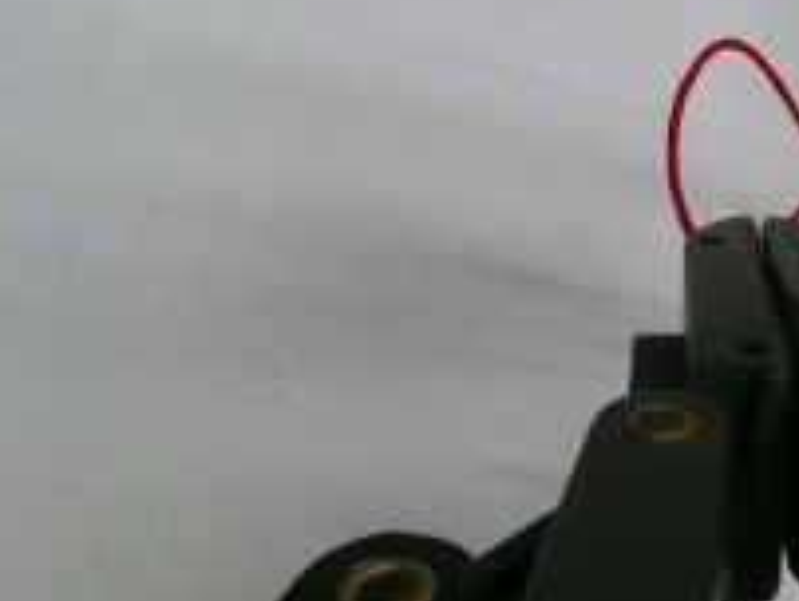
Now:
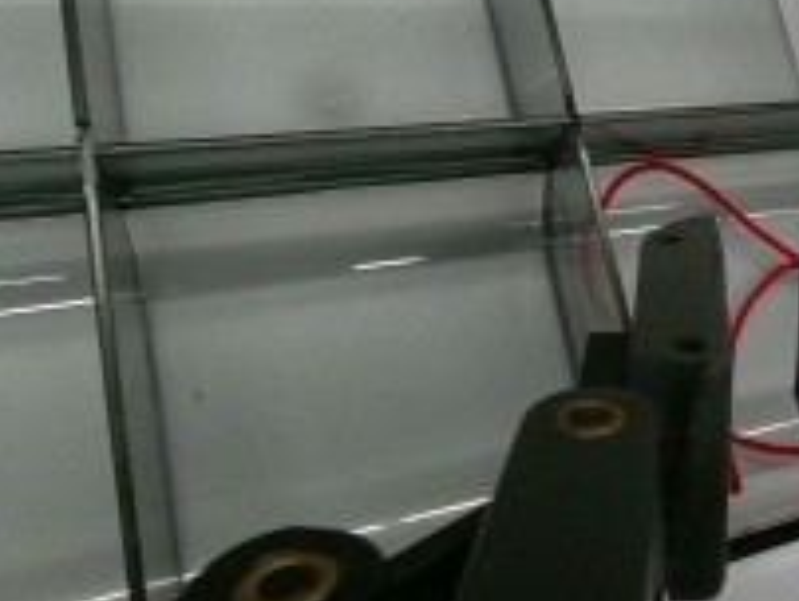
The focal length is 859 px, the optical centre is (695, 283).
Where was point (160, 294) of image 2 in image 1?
out of view
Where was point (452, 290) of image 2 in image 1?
out of view
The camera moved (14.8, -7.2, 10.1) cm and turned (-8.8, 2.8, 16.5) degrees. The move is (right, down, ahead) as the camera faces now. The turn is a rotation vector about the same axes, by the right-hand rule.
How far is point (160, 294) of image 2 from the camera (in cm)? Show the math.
In image 1: out of view, so can't triangulate
Depth by eye ≈ 11.4 cm
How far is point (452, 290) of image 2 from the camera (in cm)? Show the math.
In image 1: out of view, so can't triangulate
Depth by eye ≈ 13.1 cm
